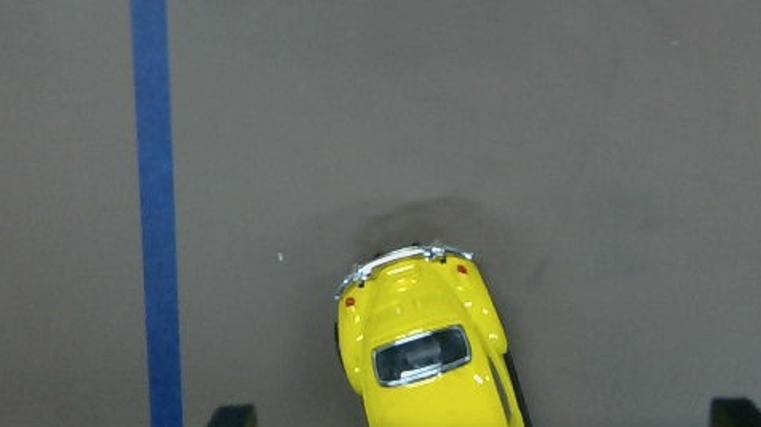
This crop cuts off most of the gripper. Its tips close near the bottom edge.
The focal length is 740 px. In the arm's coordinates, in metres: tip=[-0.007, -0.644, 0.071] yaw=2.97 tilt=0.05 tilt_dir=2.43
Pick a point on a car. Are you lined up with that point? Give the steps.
Car: at (422, 343)
Spot straight below the gripper: (463, 354)
Gap right in the picture ≈ -0.012 m
Gap up in the picture ≈ 0.002 m
Picture right, in the arm's axes = (cos(yaw), sin(yaw)) = (cos(2.97), sin(2.97)) = (-0.985, 0.171)
Picture up, in the arm's axes = (-sin(yaw), cos(yaw)) = (-0.171, -0.985)
Move = gap right * picture right + gap up * picture up = -0.012 * (-0.985, 0.171) + 0.002 * (-0.171, -0.985) = (0.011, -0.004) m
Goal = tip + move = (-0.007, -0.644) + (0.011, -0.004) = (0.004, -0.648) m
Distance to move = sqrt(0.011^2 + (-0.004)^2) = 0.012 m
Lined up (within 0.02 m)? 0.012 < 0.02, so yes
